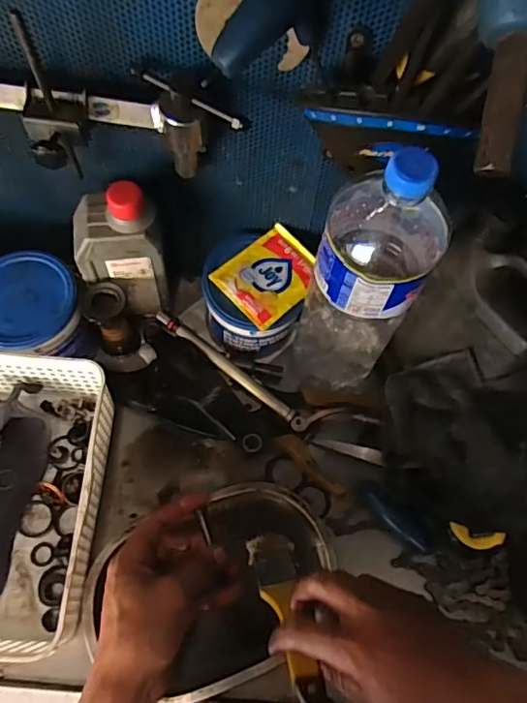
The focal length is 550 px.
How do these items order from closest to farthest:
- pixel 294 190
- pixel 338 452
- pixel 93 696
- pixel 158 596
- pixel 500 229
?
pixel 93 696 → pixel 158 596 → pixel 500 229 → pixel 294 190 → pixel 338 452

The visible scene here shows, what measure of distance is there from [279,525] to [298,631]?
136mm

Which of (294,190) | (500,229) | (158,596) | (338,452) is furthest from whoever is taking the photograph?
(338,452)

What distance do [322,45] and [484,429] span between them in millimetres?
328

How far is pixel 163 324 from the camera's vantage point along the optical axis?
0.580 m

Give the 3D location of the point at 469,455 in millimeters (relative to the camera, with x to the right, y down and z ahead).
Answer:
(182, 92, 483)

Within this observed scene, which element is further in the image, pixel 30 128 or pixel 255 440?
pixel 255 440

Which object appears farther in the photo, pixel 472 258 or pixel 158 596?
pixel 472 258

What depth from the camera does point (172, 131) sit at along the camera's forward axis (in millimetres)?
418

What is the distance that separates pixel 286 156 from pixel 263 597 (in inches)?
15.00

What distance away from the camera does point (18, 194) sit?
1.776 feet

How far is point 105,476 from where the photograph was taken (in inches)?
21.45

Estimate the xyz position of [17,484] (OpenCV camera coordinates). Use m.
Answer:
(-0.238, 0.129, 0.529)

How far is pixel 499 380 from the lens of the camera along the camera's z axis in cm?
49.0

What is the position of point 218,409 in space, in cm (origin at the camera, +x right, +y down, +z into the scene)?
(-4.5, 5.8, 55.0)

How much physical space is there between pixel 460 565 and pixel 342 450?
154mm

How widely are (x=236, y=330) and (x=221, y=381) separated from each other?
2.42 inches

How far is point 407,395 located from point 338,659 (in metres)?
0.247

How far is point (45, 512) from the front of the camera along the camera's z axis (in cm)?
52.0

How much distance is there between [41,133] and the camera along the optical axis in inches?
16.16

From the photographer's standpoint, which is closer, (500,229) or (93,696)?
(93,696)

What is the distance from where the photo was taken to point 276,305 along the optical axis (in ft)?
1.743

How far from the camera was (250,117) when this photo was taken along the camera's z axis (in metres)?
0.441
